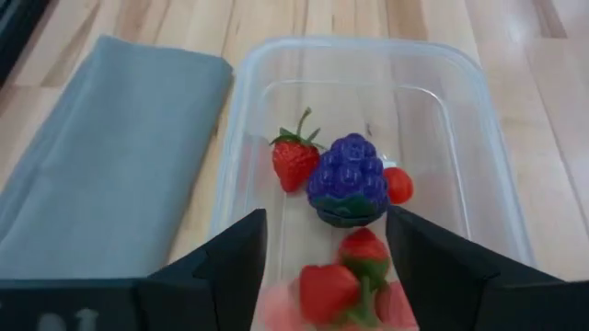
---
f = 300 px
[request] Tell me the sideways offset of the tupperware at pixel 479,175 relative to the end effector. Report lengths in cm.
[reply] Right 12.3 cm.
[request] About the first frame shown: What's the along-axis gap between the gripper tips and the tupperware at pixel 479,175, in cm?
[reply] Approximately 10.7 cm.
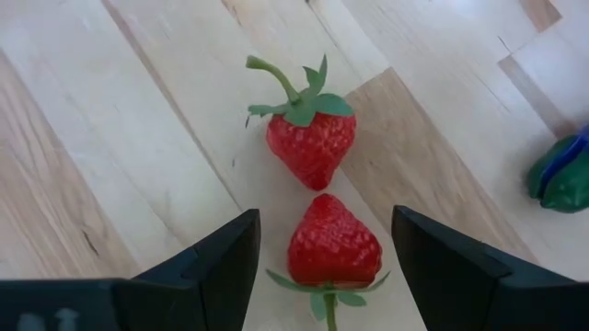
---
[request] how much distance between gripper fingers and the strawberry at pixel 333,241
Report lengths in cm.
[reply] Approximately 1.7 cm.
